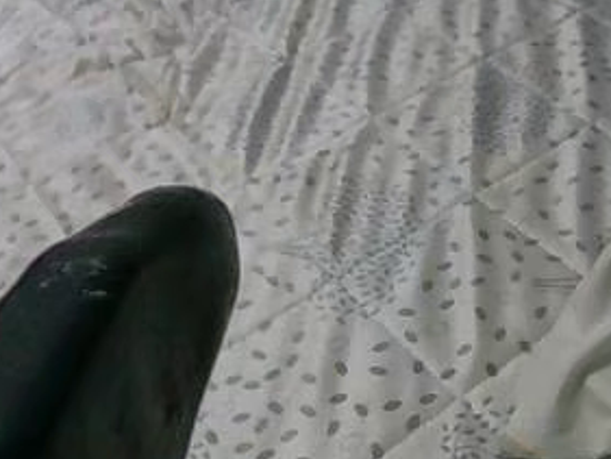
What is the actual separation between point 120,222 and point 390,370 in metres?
0.358

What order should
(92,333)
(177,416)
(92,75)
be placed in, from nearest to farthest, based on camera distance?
(92,333) < (177,416) < (92,75)

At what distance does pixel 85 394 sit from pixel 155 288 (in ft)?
0.049

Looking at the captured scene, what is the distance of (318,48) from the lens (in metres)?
0.636

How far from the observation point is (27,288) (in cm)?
7.6

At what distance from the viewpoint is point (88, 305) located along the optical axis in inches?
2.89

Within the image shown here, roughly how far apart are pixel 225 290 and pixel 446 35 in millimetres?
549

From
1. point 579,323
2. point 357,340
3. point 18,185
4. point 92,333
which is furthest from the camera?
point 18,185

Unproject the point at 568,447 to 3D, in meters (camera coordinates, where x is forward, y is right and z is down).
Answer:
(0.374, 0.115, 0.096)

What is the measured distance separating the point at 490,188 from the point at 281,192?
0.409 ft

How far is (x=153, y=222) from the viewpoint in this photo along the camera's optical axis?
0.291 feet

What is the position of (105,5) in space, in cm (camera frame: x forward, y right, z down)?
(72.9, -15.6, -17.8)

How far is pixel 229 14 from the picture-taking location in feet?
2.268

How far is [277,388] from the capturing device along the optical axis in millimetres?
441

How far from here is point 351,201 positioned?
521mm

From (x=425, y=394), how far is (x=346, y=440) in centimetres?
4.2

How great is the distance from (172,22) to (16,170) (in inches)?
6.84

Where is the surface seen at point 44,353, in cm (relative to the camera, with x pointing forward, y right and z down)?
(6.9, -1.9, 0.9)

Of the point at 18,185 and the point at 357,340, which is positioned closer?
the point at 357,340

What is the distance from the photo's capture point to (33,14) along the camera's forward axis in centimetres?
73.8

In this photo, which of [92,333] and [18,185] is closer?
[92,333]

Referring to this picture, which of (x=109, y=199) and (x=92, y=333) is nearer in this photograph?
(x=92, y=333)

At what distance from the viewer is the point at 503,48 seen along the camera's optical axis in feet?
1.971
